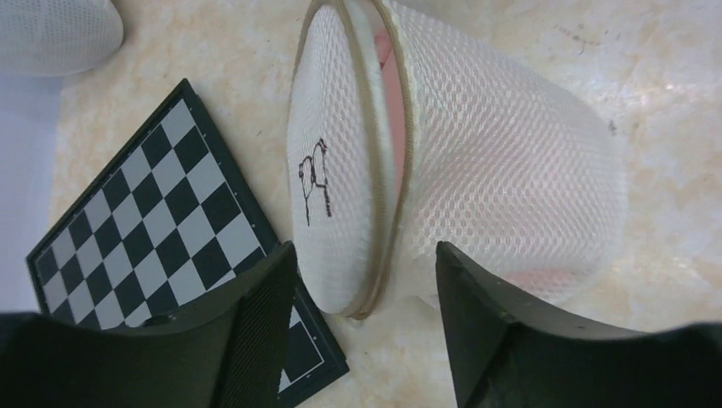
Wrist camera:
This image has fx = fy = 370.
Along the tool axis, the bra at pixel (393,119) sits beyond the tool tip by 0.029 meters.
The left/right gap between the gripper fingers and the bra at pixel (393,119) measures 0.010 meters to the right.
